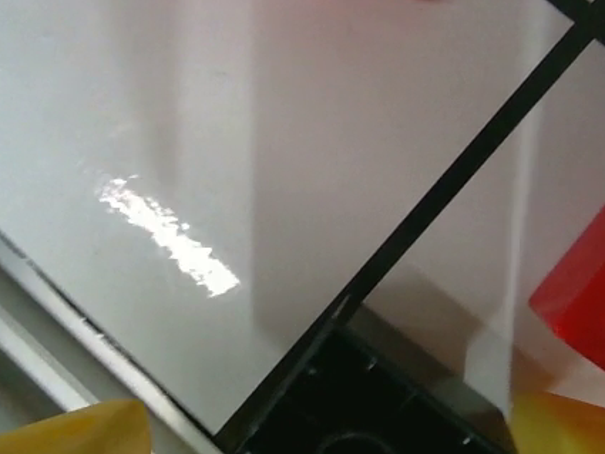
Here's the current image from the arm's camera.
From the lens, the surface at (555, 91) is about 9 centimetres away.
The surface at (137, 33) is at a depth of 10 centimetres.
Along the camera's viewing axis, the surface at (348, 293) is 10 centimetres out.
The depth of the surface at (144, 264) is 11 centimetres.
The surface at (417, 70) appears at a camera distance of 9 centimetres.
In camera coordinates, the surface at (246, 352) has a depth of 10 centimetres.
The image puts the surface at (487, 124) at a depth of 9 centimetres.
